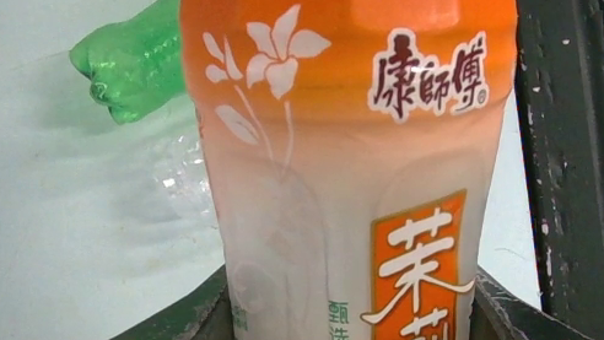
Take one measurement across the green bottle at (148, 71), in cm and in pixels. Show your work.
Actual size ~ 5.4 cm
Edge pixels: (124, 23), (164, 104)
Size in the image = sqrt((164 - 124)**2 + (104 - 23)**2) = 90 px
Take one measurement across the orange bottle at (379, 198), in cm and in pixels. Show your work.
Actual size ~ 4.9 cm
Edge pixels: (215, 198), (485, 198)
Size in the image = 485 - 215 = 270 px
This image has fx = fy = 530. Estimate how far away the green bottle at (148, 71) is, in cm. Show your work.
Distance = focal length * actual size / size in the image = 530 * 5.4 / 90 = 31.8 cm
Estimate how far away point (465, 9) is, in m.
0.077
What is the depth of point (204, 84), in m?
0.085
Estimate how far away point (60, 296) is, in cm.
37.4
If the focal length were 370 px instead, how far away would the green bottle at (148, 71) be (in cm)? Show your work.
Distance = focal length * actual size / size in the image = 370 * 5.4 / 90 = 22.2 cm
